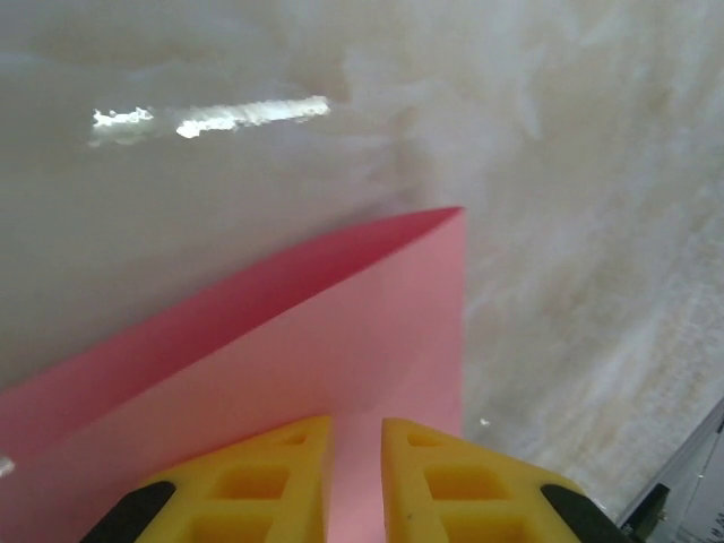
Question: Distance of the spot at pixel <71, 309> from camera < 100 mm? True or false?
Answer: True.

Question: Work out which of the spot at pixel <507, 113> and the spot at pixel <165, 229> is closer to the camera.
Answer: The spot at pixel <165, 229>.

Question: what's the real distance the spot at pixel <552, 123> to the paper at <373, 339>
Answer: Approx. 89 mm.

Question: Tell me the distance from the camera to the paper at <373, 339>.
Answer: Approx. 95 mm.

Question: What's the range from the camera to the spot at pixel <79, 441>?
Answer: Approx. 64 mm.

Question: How far off is the spot at pixel <296, 436> from whoever took this picture?
Answer: Approx. 81 mm.

Question: What's the camera's distance to the spot at pixel <499, 154>?
Answer: Approx. 122 mm.

